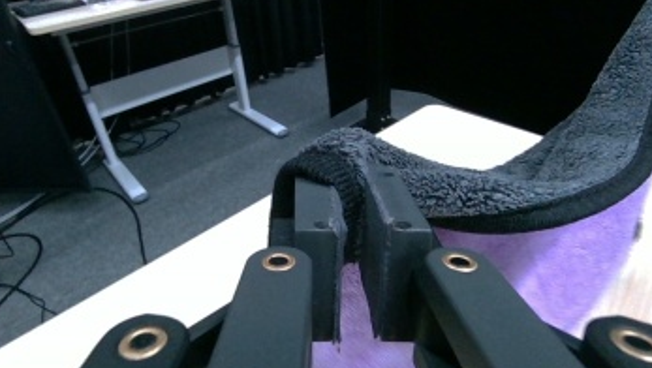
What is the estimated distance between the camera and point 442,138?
2.141 ft

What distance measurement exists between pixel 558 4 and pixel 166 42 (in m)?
1.791

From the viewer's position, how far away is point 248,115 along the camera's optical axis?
225.4 cm

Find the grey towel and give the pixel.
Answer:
(512, 179)

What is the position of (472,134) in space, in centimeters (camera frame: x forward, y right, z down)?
(65.6, 23.2, -8.0)

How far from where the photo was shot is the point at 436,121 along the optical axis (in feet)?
2.289

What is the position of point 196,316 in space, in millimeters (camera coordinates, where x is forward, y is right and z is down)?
(410, -131, 134)

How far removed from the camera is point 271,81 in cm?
273.1

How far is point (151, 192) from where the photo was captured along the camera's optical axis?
1.794 meters

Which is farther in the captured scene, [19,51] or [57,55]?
[57,55]

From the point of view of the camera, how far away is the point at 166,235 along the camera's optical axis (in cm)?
156.6

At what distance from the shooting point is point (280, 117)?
7.521 ft

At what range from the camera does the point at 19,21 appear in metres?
1.251

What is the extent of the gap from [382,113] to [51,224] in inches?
58.37

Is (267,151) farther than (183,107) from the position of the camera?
No

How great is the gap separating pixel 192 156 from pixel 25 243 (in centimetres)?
78.4

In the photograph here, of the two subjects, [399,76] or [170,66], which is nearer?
[399,76]

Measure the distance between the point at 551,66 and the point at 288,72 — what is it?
2029 millimetres
